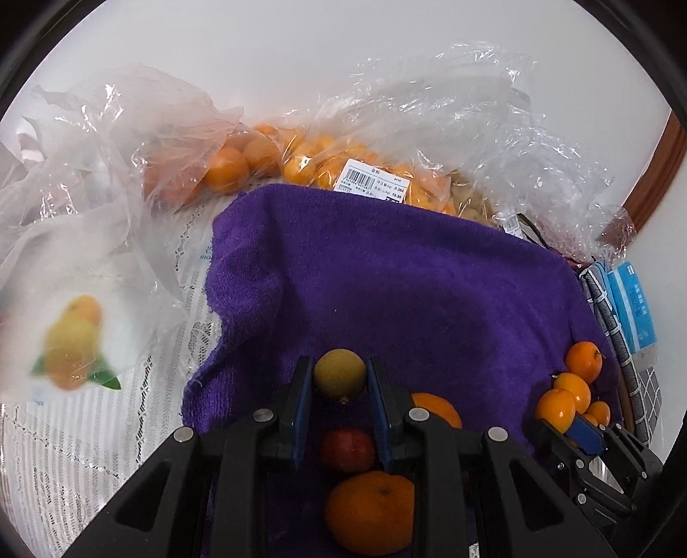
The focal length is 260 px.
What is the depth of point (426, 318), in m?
0.17
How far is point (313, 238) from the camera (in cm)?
16.9
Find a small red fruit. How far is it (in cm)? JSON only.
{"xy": [348, 451], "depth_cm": 9.5}
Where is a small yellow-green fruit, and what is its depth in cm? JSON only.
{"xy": [340, 374], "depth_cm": 11.0}
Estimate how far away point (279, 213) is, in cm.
15.8
